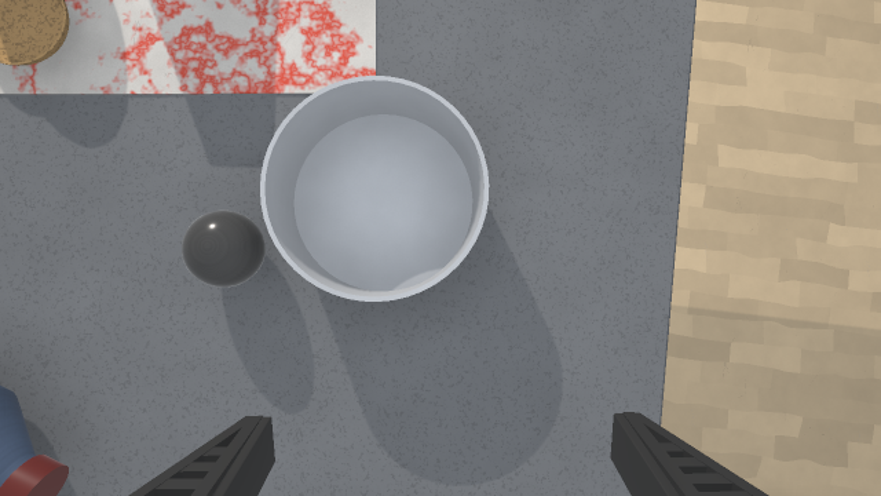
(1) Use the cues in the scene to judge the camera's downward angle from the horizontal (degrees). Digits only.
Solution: 86
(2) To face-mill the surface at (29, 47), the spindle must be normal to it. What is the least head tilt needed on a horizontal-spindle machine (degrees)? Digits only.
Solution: 90
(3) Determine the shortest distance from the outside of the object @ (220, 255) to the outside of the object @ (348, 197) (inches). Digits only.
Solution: 0.5
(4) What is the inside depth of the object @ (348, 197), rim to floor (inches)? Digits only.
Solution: 1.8
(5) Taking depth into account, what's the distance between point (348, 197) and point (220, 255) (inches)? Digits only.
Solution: 3.1
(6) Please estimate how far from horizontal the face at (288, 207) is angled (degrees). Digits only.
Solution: 85
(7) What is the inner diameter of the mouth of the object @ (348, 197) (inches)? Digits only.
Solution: 4.4
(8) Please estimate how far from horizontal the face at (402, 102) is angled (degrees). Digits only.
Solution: 87
